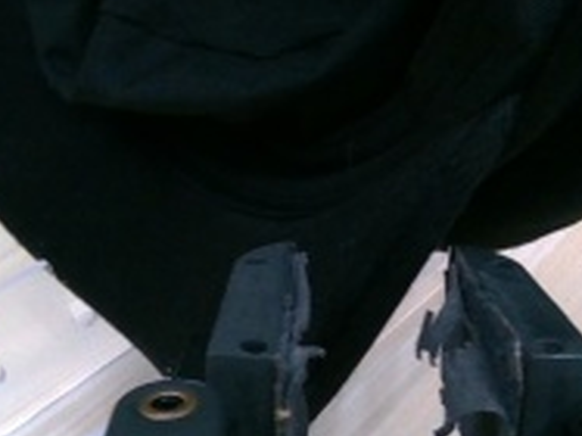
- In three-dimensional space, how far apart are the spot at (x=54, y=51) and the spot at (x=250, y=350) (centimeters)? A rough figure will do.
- That's roughly 12 cm.
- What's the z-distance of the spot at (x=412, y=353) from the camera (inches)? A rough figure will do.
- It's roughly 11 in from the lens.
